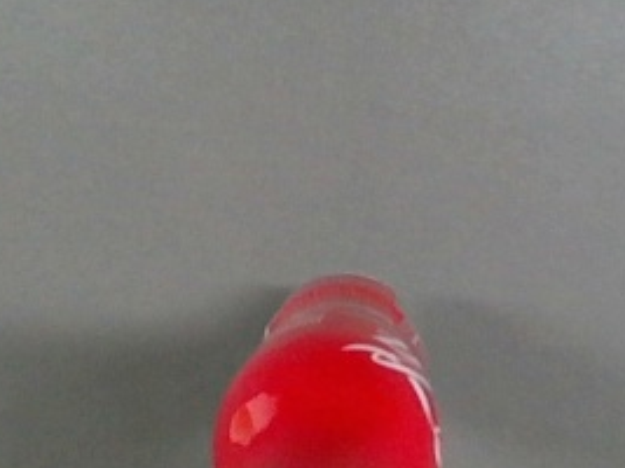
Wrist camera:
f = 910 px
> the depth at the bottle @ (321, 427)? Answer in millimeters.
Looks like 178 mm.
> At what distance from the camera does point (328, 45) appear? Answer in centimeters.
About 36.4 cm from the camera.
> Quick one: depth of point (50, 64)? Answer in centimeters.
Depth: 37.1 cm.
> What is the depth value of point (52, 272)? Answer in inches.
That's 14.9 in.
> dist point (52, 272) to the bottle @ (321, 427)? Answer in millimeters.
Somewhere around 230 mm.
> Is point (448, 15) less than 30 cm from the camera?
No
